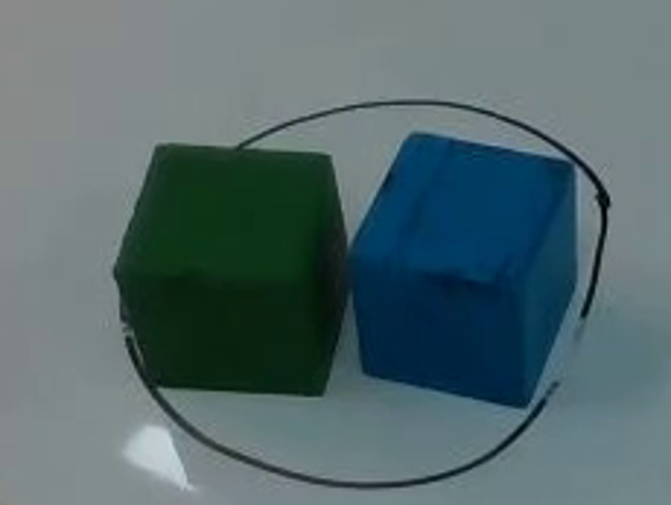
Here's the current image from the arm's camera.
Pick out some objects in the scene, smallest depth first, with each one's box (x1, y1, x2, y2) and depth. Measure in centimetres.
- blue cube: [350, 134, 578, 406], 46.2 cm
- green cube: [114, 146, 347, 397], 46.9 cm

